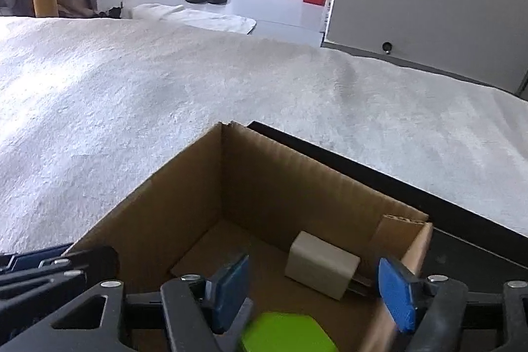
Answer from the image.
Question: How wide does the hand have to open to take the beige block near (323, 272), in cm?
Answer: 4.4 cm

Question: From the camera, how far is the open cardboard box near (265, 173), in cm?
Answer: 22.8 cm

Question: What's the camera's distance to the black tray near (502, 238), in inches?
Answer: 11.7 in

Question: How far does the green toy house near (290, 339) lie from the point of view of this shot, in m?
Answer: 0.176 m

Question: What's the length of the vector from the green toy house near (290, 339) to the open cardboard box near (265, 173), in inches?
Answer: 4.0 in

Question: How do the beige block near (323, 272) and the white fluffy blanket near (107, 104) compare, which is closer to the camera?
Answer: The beige block

